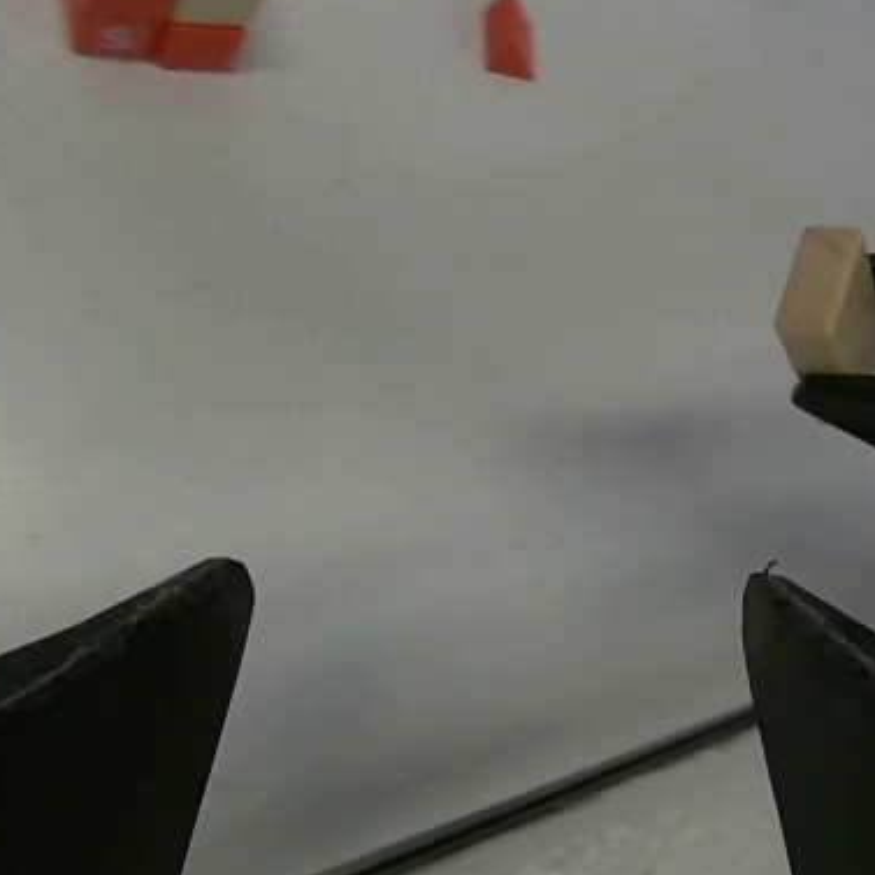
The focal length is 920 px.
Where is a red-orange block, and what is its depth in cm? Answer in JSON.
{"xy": [509, 29], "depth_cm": 42.6}
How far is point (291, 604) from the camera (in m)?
0.37
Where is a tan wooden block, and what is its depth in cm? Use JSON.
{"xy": [829, 319], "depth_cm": 21.7}
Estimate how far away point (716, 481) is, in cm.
48.7
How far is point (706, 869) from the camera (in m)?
0.46
